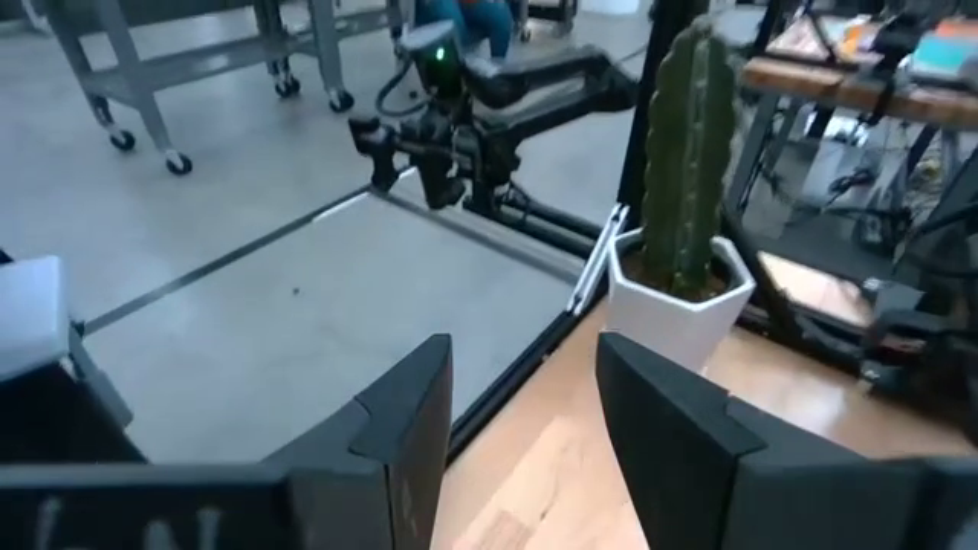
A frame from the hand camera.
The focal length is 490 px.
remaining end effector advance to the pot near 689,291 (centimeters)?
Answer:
Approximately 34.1 centimetres.
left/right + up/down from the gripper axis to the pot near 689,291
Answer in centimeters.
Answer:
Go 18.4 centimetres to the right and 12.4 centimetres down.
